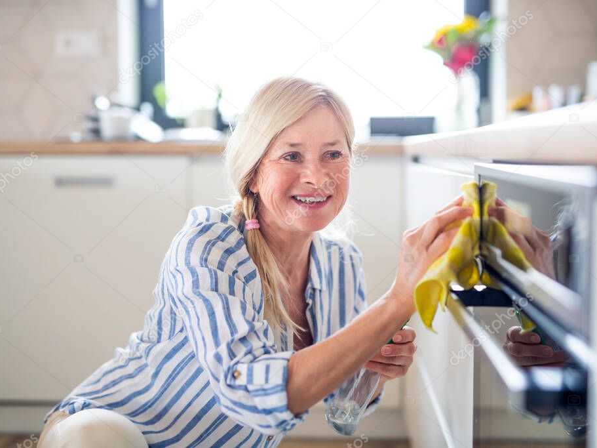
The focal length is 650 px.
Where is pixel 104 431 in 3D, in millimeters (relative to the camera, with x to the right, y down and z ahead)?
(-295, 316, 978)

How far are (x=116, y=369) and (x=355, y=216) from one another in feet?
3.16

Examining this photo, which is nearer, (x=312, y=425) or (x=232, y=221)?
(x=232, y=221)

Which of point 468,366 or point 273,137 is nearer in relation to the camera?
point 468,366

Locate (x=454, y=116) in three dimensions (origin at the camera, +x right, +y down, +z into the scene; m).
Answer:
(0.49, -0.34, 2.05)

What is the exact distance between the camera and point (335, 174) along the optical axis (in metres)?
1.09

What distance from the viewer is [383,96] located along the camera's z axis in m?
2.53

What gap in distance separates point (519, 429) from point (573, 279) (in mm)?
239

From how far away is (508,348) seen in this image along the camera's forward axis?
2.01 ft

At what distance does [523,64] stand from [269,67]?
3.14 feet

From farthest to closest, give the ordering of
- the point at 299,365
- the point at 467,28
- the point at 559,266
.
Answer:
the point at 467,28 → the point at 299,365 → the point at 559,266

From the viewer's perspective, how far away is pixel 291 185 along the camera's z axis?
3.54 ft

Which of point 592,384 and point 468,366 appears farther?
point 468,366

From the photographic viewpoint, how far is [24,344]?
1.97 meters

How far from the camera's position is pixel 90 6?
243 cm

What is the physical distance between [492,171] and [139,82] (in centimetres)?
219

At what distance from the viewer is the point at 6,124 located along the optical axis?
2.46 m

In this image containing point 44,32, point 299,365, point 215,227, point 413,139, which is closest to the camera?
point 299,365

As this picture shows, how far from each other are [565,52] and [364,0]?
0.77 meters

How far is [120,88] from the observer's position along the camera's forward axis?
8.14ft

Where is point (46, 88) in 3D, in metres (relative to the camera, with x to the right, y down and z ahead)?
(-0.96, -0.52, 2.44)

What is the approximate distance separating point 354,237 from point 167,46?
1228mm

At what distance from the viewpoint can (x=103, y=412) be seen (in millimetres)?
1030
